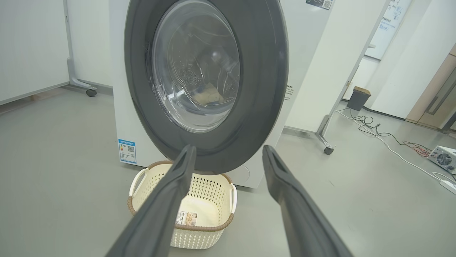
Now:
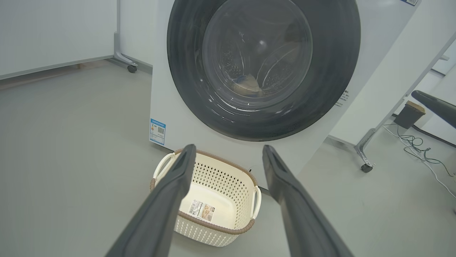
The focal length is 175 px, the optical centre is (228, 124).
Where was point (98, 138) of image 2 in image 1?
[65, 169]
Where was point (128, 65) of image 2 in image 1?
[87, 90]
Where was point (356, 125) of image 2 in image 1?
[313, 115]
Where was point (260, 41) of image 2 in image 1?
[214, 52]
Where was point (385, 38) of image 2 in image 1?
[311, 39]
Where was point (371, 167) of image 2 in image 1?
[332, 149]
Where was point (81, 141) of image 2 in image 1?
[45, 175]
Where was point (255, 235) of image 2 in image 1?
[238, 229]
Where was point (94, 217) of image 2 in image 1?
[74, 248]
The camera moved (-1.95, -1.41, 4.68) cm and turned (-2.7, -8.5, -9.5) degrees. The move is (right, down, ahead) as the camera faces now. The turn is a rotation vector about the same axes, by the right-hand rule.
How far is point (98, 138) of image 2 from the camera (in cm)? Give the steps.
Match in image 1: (65, 169)
Lens distortion: too large to triangulate
Estimated depth: about 69.0 cm
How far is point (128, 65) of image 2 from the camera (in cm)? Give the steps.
Match in image 1: (87, 90)
Lens distortion: small
Without the rotation = (87, 90) rotated by (2.7, 8.5, 9.5) degrees = (131, 66)
Disparity in x = 131 - 128 = 3 px, too small to triangulate
Estimated depth: about 131.6 cm
